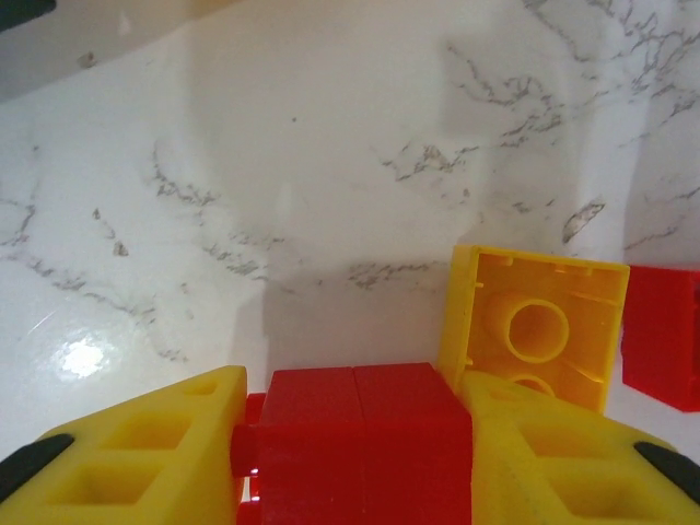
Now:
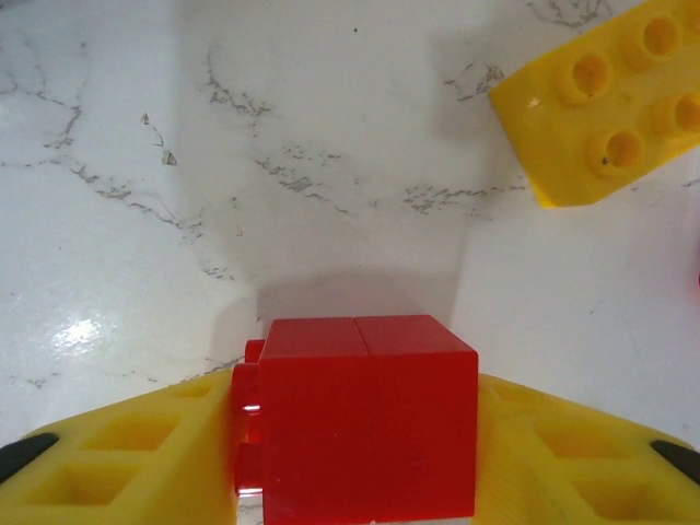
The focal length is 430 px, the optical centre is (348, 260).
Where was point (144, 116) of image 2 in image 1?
[95, 211]
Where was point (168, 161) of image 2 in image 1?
[120, 252]
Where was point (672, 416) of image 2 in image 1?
hidden
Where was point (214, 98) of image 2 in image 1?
[161, 191]
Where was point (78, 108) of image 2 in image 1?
[32, 207]
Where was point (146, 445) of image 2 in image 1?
on the gripper
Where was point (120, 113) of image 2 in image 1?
[73, 209]
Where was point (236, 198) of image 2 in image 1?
[186, 284]
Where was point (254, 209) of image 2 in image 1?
[203, 293]
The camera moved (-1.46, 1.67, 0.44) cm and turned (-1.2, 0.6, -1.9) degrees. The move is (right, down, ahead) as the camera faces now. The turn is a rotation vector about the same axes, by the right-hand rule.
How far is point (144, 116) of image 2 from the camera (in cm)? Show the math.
In image 1: (95, 211)
Lens distortion: small
With the camera's turn undone = (95, 211) rotated by (1.2, -0.6, 1.9) degrees = (90, 193)
Shift in y = 193 - 116 = 77 px
Pixels from centre = 193 - 260 = -67 px
Depth = (focal length * move down - pixels from centre * move ahead) / shift = (430 * 1.67 - (-67) * 0.44) / 77 = (718.1 - (-29.48)) / 77 = 747.58 / 77 = 9.7 cm
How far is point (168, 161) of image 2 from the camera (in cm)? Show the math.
In image 1: (120, 252)
Lens distortion: small
With the camera's turn undone = (120, 252) rotated by (1.2, -0.6, 1.9) degrees = (115, 235)
Shift in y = 235 - 161 = 74 px
Pixels from centre = 235 - 260 = -25 px
Depth = (focal length * move down - pixels from centre * move ahead) / shift = (430 * 1.67 - (-25) * 0.44) / 74 = (718.1 - (-11)) / 74 = 729.1 / 74 = 9.9 cm
